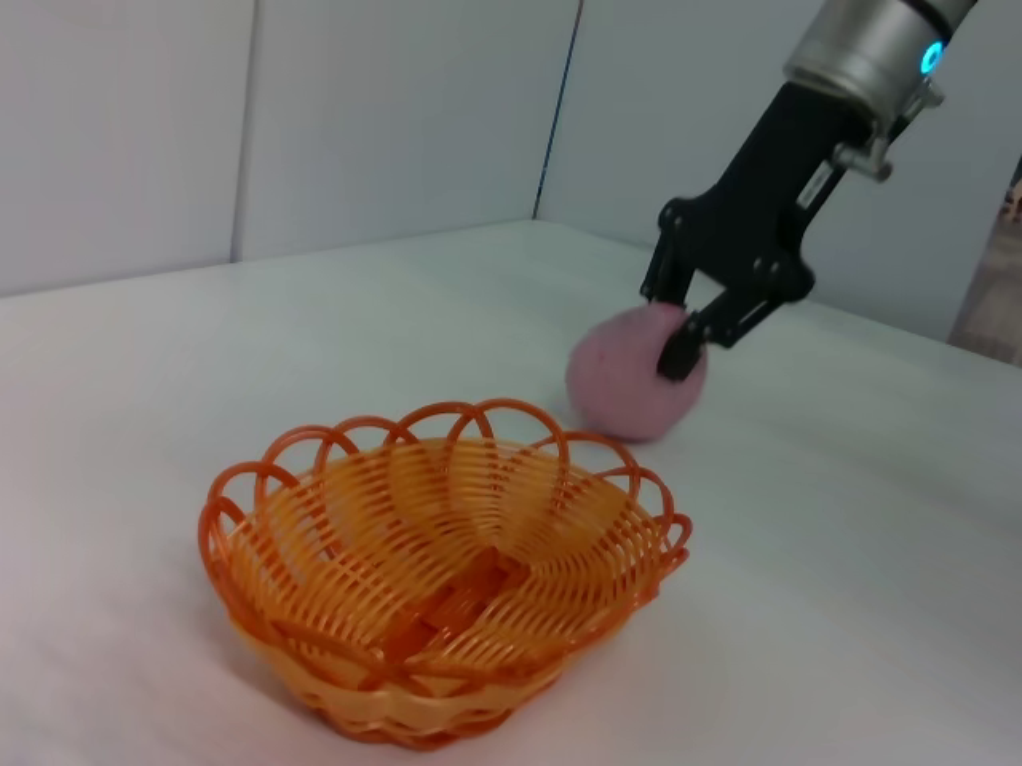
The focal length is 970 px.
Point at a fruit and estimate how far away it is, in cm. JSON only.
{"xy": [626, 377], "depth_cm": 44.4}
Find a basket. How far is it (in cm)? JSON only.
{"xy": [441, 583], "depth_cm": 32.0}
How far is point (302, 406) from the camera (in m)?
0.429
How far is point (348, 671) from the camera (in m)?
0.239
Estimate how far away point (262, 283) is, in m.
0.573
